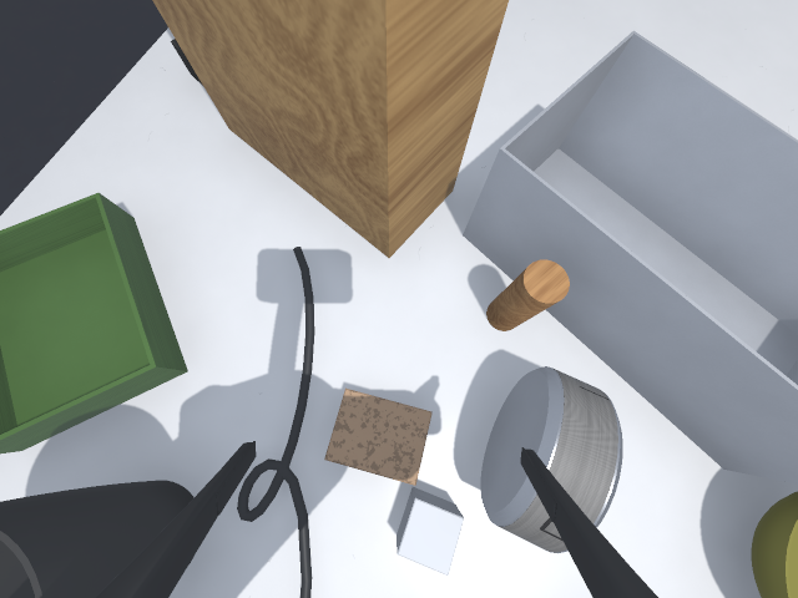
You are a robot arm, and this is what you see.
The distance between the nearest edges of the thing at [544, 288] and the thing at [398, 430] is 7 cm.
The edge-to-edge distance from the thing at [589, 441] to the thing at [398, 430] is 4 cm.
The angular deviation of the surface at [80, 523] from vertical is 4 degrees.
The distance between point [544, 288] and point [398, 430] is 12 cm.
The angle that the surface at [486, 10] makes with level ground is 90 degrees.
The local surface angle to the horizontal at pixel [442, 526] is 0 degrees.
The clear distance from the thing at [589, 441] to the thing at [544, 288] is 3 cm.
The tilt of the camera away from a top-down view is 16 degrees.
